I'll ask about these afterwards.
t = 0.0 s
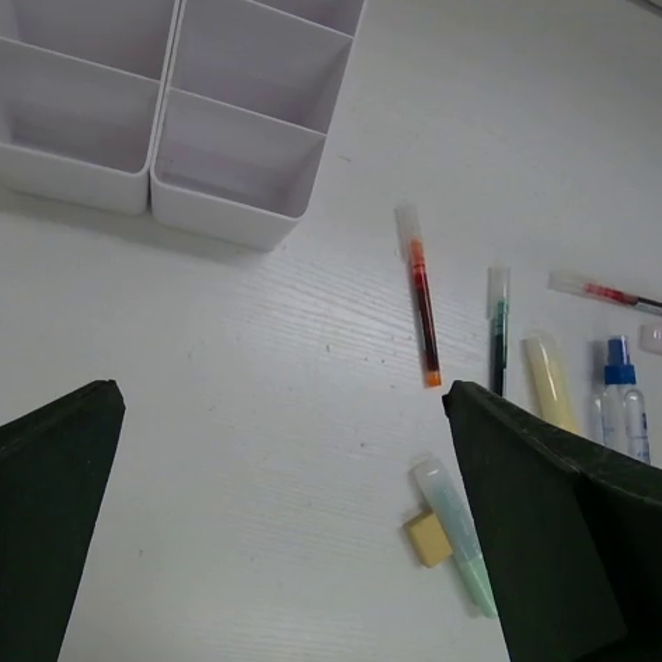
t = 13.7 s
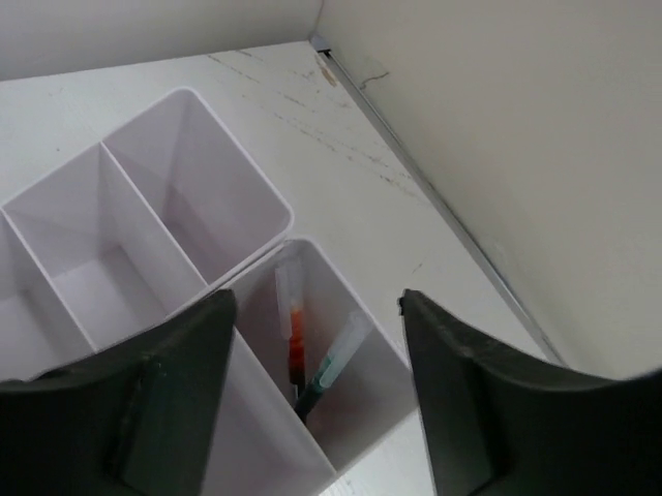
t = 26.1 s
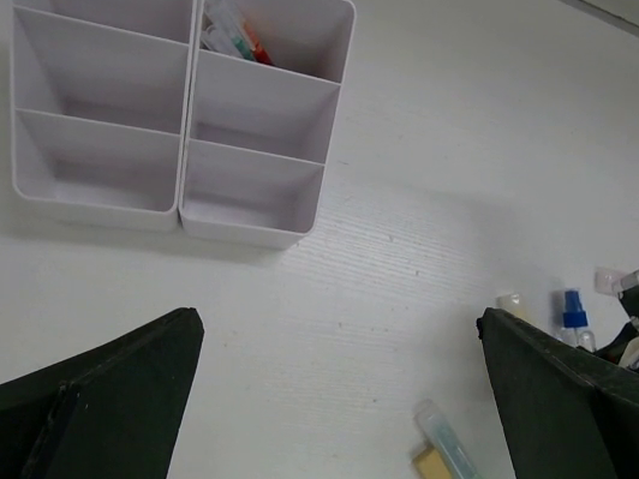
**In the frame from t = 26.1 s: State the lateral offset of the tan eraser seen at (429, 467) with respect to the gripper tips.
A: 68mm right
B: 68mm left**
A

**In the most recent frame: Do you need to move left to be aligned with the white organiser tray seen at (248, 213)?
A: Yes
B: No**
A

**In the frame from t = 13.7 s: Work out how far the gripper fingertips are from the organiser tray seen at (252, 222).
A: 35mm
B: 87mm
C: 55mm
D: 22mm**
B

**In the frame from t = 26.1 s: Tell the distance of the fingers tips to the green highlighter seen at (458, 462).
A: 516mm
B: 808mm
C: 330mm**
C

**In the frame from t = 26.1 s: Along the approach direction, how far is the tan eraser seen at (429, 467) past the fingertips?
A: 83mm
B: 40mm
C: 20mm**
B

